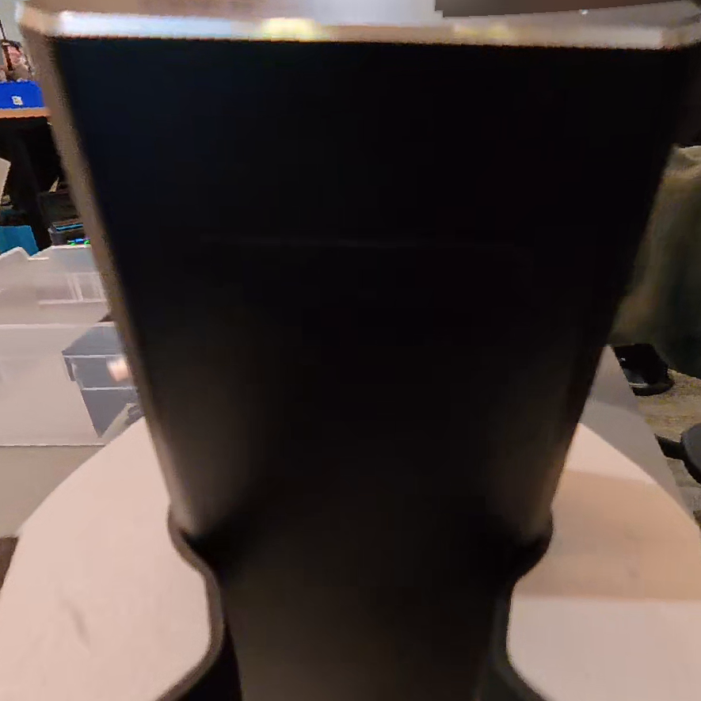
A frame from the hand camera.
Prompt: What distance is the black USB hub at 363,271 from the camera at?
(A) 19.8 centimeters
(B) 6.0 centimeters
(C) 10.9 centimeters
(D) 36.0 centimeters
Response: (B)

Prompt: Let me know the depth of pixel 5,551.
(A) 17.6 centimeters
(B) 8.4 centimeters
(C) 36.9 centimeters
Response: (B)

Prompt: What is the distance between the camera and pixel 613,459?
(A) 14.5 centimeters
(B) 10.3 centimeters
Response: (B)

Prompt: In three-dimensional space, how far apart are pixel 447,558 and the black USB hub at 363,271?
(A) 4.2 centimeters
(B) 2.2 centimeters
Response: (A)

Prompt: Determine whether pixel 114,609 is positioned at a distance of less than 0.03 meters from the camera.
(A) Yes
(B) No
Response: (B)

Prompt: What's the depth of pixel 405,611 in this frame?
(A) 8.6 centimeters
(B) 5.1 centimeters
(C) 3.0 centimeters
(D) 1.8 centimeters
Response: (A)

